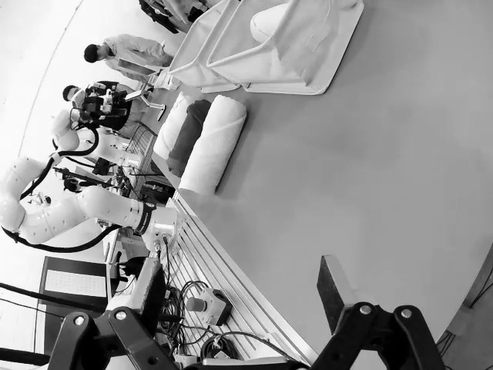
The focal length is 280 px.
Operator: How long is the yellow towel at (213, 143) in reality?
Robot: 20.9 centimeters.
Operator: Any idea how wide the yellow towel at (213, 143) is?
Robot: 8.0 centimeters.
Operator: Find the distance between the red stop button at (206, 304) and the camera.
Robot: 66.5 centimeters.
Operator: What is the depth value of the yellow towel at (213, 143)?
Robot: 56.5 centimeters.
